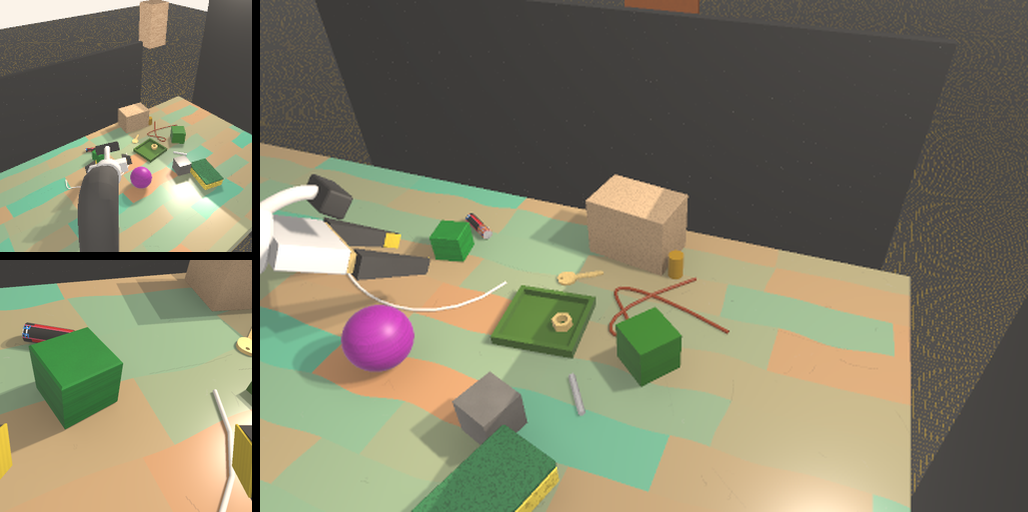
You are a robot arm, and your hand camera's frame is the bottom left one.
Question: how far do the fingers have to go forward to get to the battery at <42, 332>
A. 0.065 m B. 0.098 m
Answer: B.

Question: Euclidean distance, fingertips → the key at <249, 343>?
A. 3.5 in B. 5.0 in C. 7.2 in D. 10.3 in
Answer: C.

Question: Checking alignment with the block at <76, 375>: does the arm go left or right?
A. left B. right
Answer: A.

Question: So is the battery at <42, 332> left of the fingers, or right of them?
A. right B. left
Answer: B.

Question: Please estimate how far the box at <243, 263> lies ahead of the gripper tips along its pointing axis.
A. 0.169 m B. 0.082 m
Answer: A.

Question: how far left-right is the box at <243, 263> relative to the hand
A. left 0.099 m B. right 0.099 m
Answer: B.

